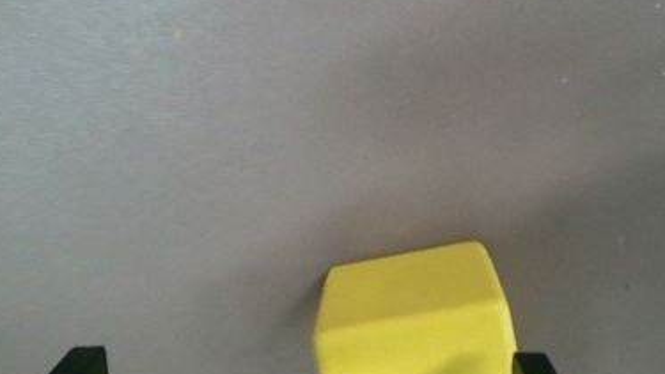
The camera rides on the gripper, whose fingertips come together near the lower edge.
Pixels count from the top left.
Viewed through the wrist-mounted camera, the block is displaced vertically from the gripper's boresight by 5 mm up.
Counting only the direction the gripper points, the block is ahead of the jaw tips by 7 mm.
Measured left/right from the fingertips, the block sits 24 mm to the right.
